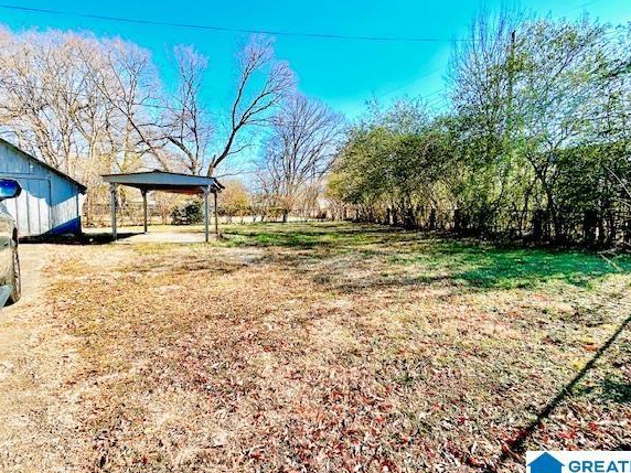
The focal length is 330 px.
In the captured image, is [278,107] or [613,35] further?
[278,107]

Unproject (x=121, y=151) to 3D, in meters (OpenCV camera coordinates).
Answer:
(-12.51, -5.48, 20.72)

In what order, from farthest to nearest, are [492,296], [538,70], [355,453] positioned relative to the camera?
1. [538,70]
2. [492,296]
3. [355,453]

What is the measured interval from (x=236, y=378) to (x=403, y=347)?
1.43 metres

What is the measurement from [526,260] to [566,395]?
564 cm

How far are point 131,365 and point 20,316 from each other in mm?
2055

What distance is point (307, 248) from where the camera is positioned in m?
9.26

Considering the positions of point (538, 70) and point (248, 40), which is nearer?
point (538, 70)

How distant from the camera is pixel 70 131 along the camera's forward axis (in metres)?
18.3

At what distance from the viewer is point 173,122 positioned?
2258cm

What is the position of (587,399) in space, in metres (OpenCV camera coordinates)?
(1.70, 1.02, 2.10)

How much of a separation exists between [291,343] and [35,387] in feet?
6.10

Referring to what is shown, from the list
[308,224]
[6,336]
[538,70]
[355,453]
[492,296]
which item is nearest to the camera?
[355,453]

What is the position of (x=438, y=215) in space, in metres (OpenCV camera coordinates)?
(5.08, -0.87, 13.72)

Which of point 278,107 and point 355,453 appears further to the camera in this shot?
point 278,107

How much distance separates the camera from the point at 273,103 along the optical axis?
2351 centimetres

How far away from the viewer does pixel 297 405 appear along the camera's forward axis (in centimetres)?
204

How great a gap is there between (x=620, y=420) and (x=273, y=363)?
217cm

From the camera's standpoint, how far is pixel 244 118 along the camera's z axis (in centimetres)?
2338

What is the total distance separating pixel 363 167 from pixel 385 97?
3255 millimetres

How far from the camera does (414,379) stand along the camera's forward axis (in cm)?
234

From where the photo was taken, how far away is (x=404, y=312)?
3822mm

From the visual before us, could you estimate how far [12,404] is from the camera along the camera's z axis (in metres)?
1.95
